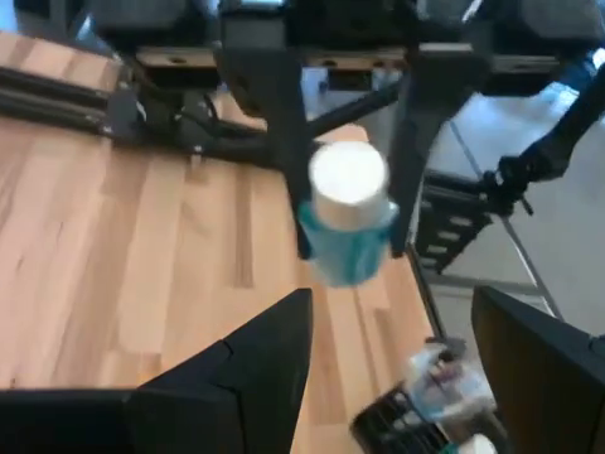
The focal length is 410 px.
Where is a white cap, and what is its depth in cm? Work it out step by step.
Pixel: (348, 169)
Opposite edges: (347, 141), (350, 229)
Size in pixels = √((350 − 347)² + (229 − 141)²) = 88 px
Physical size ≈ 2.7 cm
Depth = focal length × physical size ÷ size in pixels = 410 × 2.7 ÷ 88 = 12.6 cm
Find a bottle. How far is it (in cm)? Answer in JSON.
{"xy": [348, 216], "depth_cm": 12.1}
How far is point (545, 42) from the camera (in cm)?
14.4
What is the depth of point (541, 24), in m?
0.14
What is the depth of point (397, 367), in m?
0.47
